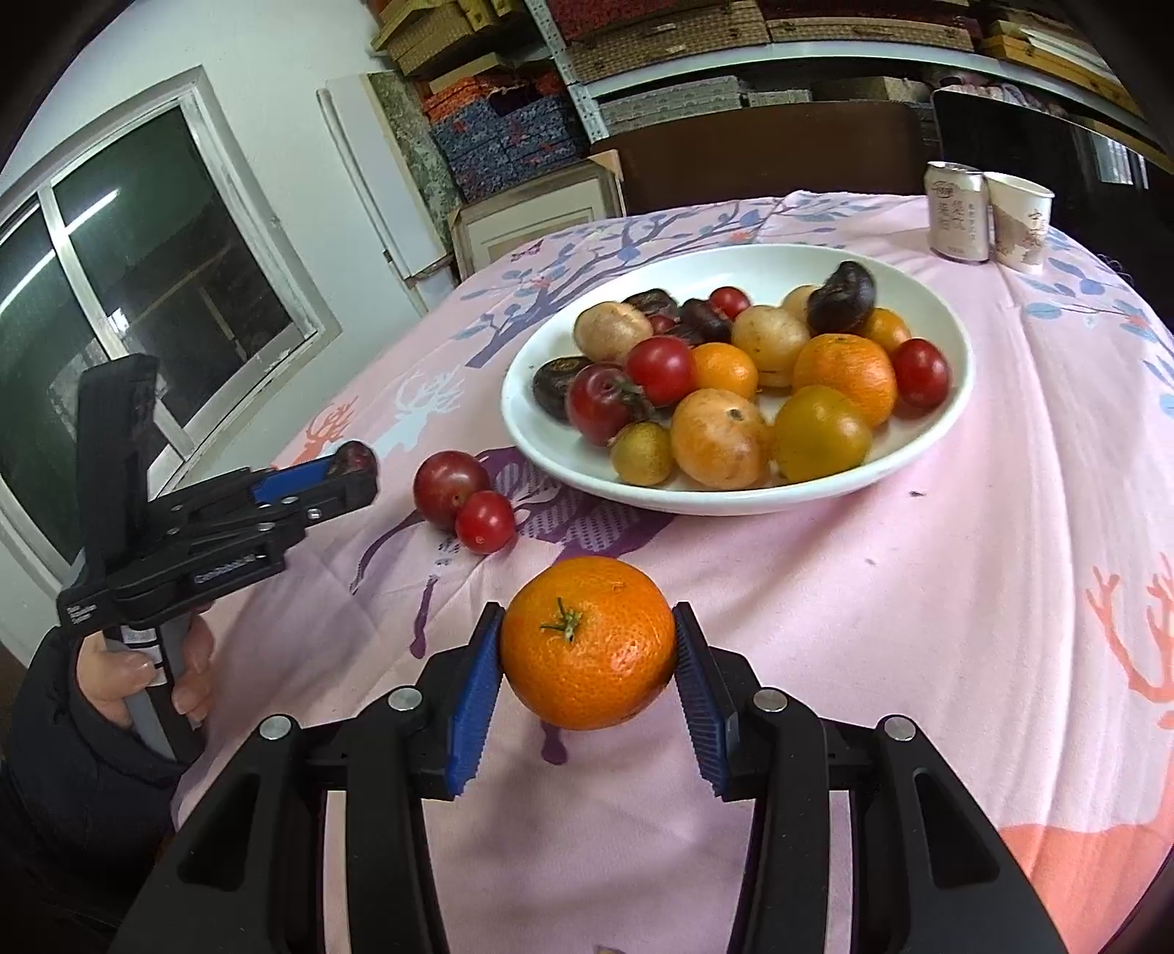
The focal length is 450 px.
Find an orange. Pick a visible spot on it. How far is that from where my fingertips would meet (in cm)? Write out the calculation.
Where the fingertips would meet: at (594, 625), depth: about 12.9 cm
Orange: at (588, 637), depth: about 10.0 cm
Forward = object depth - fingertip depth = 10.0 - 12.9 = -2.9 cm
Right of the fingertips: about -0.1 cm
Down from the fingertips: about -0.5 cm
Straight-line distance = sqrt(forward^2 + right^2 + down^2) = sqrt((-2.9)^2 + (-0.1)^2 + (-0.5)^2) = 2.9 cm
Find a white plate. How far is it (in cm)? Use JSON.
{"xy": [764, 273], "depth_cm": 28.0}
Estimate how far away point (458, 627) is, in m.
0.188
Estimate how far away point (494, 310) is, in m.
0.468
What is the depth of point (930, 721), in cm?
9.4
